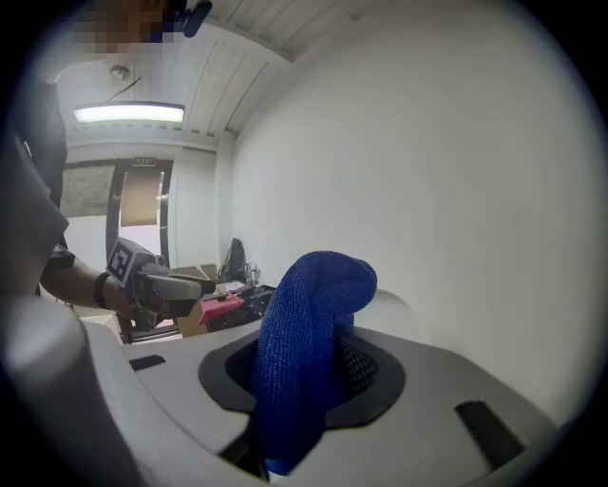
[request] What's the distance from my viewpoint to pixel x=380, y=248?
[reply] About 18.6 inches.
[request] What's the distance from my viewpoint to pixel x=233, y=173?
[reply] About 72.0 inches.
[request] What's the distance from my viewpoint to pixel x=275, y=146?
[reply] About 39.9 inches.
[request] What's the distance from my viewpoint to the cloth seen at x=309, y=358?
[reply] About 2.6 inches.
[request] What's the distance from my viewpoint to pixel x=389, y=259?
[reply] About 17.5 inches.
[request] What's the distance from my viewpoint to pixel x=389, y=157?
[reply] About 17.1 inches.
